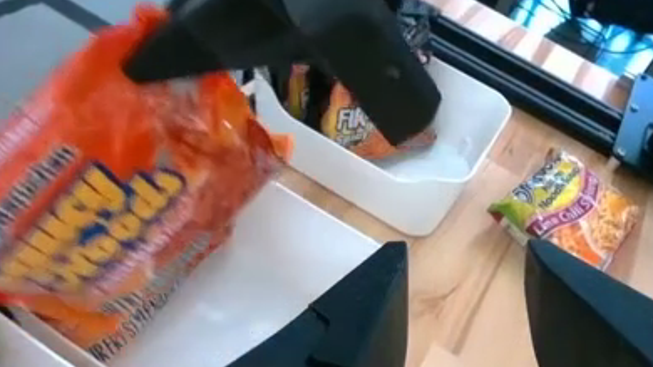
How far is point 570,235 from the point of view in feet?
1.435

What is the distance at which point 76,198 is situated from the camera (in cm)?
24.6

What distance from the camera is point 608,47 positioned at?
2252 millimetres

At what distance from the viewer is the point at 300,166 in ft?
1.568

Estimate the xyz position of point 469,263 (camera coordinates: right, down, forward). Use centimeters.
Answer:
(12.1, 6.8, 44.7)

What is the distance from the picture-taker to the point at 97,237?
258 millimetres

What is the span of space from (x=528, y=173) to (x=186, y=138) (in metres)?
0.385

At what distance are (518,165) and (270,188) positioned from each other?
0.959 ft

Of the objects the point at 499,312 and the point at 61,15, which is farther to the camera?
the point at 61,15

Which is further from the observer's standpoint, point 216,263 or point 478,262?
point 478,262

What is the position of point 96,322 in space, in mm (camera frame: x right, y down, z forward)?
(-109, 67, 283)

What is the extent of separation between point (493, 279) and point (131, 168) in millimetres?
304

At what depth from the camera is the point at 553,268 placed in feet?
0.278

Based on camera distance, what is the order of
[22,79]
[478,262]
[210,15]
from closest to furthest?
[210,15] < [478,262] < [22,79]

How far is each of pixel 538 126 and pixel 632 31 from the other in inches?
77.83

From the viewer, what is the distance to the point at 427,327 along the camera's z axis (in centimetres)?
40.2

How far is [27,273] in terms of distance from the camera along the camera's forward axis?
0.250 meters

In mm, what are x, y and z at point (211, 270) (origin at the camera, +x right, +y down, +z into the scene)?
(-78, 61, 397)

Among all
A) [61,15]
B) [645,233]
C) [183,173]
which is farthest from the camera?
[61,15]

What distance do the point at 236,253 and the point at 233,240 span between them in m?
0.011

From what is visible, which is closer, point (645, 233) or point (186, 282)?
point (186, 282)

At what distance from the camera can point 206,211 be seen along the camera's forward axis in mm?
292

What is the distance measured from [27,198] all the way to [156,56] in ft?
0.259
